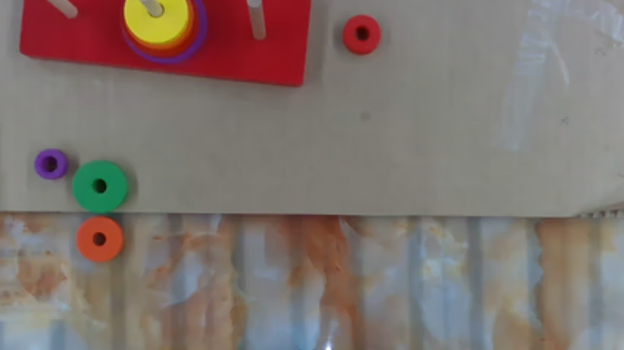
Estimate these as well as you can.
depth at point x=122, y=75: 16.9 in
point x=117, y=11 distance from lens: 16.5 in
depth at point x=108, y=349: 17.1 in
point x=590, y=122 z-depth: 17.4 in
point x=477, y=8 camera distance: 17.3 in
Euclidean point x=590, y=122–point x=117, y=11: 12.3 in
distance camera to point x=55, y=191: 16.8 in
